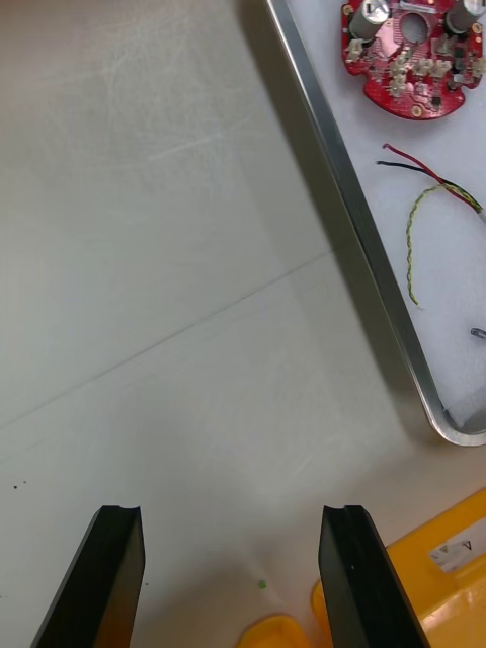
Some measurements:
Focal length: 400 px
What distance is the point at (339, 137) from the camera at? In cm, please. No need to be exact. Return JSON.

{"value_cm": 23}

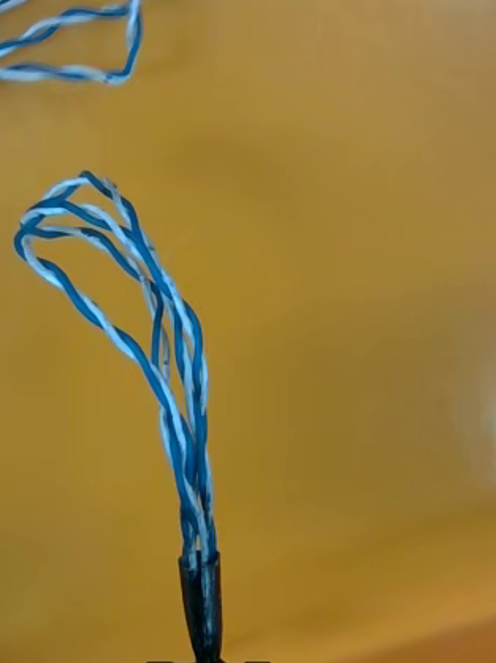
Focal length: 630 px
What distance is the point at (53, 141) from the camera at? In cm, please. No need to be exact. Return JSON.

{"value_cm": 13}

